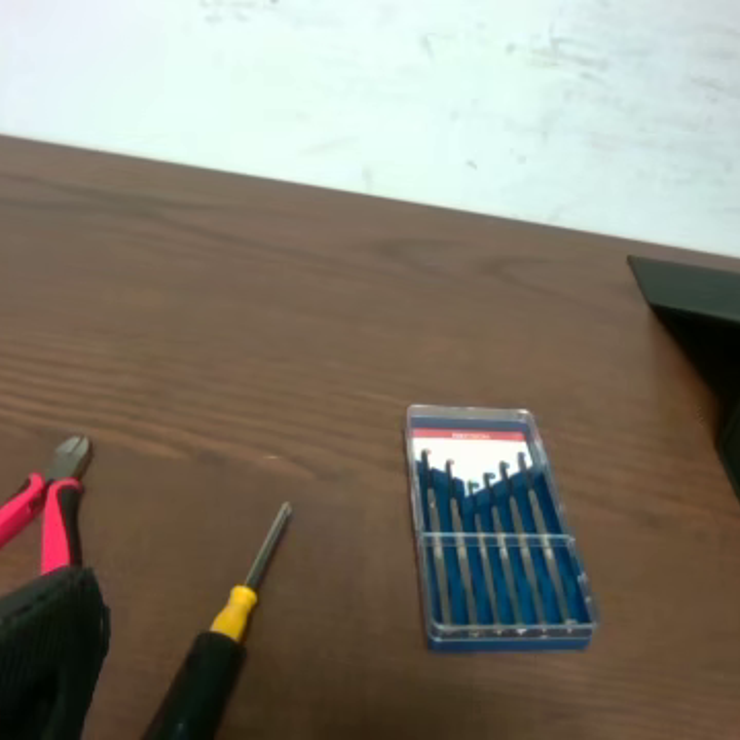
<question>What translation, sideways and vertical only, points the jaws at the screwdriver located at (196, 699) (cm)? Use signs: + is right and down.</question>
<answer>-7.8, 12.2</answer>
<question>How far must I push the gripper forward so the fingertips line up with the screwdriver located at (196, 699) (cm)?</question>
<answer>7.8</answer>
